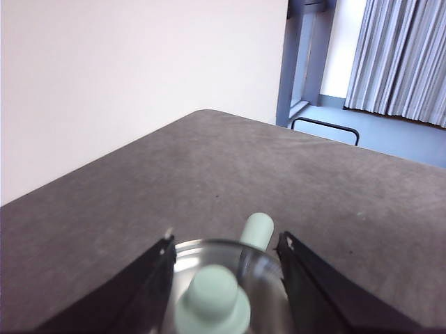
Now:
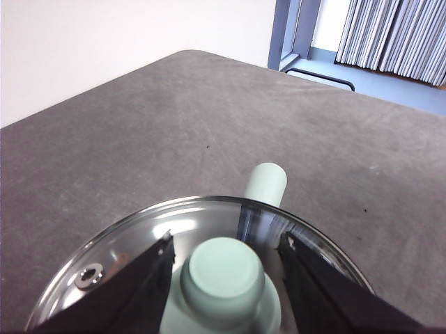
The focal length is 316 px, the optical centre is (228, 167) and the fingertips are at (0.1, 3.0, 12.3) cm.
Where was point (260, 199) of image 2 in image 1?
[250, 243]
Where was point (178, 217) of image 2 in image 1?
[191, 255]
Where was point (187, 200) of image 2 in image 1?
[194, 242]
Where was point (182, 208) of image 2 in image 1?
[193, 249]
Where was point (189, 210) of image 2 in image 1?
[196, 251]
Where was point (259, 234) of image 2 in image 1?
[255, 270]
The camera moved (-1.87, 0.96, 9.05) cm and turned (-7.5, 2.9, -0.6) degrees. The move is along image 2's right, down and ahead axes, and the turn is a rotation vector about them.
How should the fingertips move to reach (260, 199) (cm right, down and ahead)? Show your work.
In image 1: (250, 243)
Lens distortion: small
Corrected for the turn = (250, 243) rotated by (7.5, -2.9, 0.6) degrees = (233, 200)
Shift in x = 233 - 260 = -27 px
Pixels from centre = 233 - 228 = 5 px
Depth = (focal length * move right - pixels from centre * move ahead) / shift = (316 * (-1.87) - 5 * 9.05) / (-27) = (-590.92 - 45.25) / (-27) = -636.17 / (-27) = 23.6 cm
Right of the camera = (x - centre x) * depth / focal length = (260 - 228) * 23.6 / 316 = 2.4 cm
Down from the camera = (y - centre y) * depth / focal length = (199 - 167) * 23.6 / 316 = 2.4 cm
Offset = (right, down, depth) - fingertips = (2.4, 2.4, 23.6) - (0.1, 3.0, 12.3) = (2.3, -0.6, 11.3) cm
Between the fingers? no
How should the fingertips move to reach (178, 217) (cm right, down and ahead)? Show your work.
In image 1: (191, 255)
Lens distortion: small
Corrected for the turn = (191, 255) rotated by (7.5, -2.9, 0.6) degrees = (175, 212)
Shift in y = 212 - 217 = -5 px, too small to triangulate
Depth ~ 19.2 cm
Right of the camera = (x - centre x) * depth / focal length = (178 - 228) * 19.2 / 316 = -3.0 cm
Down from the camera = (y - centre y) * depth / focal length = (217 - 167) * 19.2 / 316 = 3.0 cm
Offset = (right, down, depth) - fingertips = (-3.0, 3.0, 19.2) - (0.1, 3.0, 12.3) = (-3.1, 0.0, 6.9) cm
Between the fingers? no
